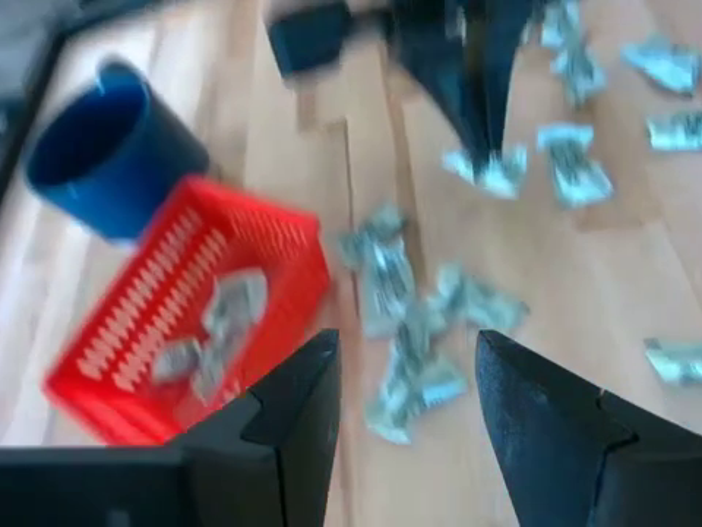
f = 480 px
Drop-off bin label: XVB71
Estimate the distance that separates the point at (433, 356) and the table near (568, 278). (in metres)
0.084 m
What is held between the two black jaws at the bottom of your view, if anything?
Nothing
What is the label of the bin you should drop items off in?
XVB71
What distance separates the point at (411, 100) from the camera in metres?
0.352 m
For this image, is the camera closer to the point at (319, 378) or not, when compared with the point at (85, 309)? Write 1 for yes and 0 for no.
1
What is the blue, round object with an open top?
It looks like a blue mug or cup.
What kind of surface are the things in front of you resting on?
A light wooden tabletop
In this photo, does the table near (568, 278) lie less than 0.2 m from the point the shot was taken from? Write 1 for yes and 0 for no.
0
